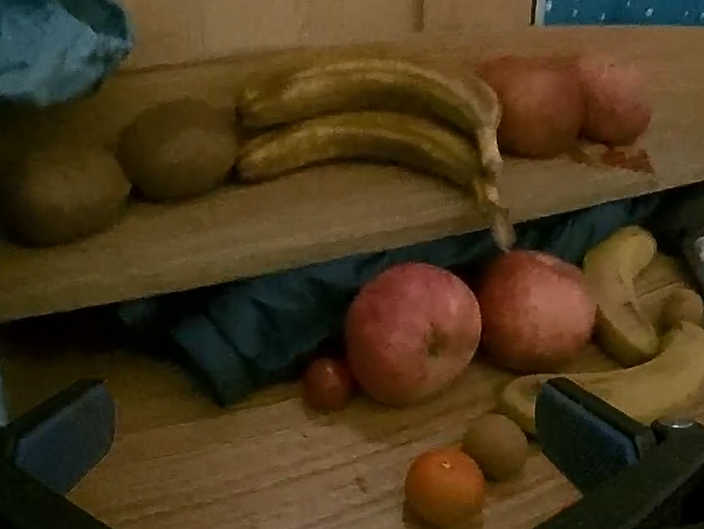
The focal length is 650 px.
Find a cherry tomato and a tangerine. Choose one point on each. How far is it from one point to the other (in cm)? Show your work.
Cherry tomato: pixel (326, 383), depth ≈ 29.8 cm
Tangerine: pixel (445, 486), depth ≈ 23.6 cm
Difference across the image ≈ 5.3 cm
Depth difference = 29.8 - 23.6 = 6.2 cm
Total distance = sqrt(difference across the image^2 + depth difference^2) = sqrt(5.3^2 + 6.2^2) = 8.2 cm
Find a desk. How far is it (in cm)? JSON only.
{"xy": [249, 471], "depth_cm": 27.0}
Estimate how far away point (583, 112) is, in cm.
39.5
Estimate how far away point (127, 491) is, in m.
0.257
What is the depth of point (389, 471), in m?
0.270
